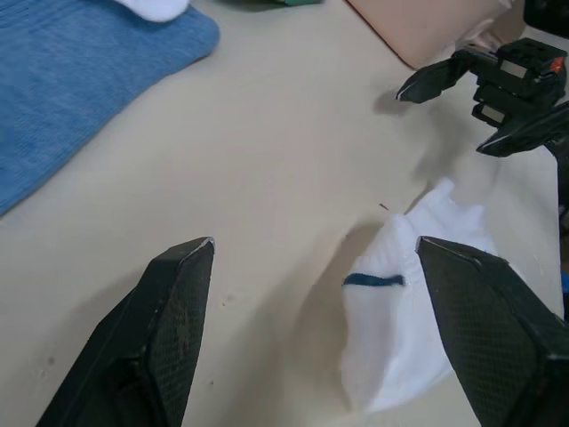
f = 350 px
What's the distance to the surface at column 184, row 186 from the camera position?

Around 5.5 in.

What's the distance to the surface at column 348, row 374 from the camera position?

Around 5.1 in.

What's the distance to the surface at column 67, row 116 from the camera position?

Around 4.7 in.

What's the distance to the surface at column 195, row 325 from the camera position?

Around 3.5 in.

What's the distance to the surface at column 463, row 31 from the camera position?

Around 14.7 in.

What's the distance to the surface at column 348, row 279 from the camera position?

Around 5.8 in.

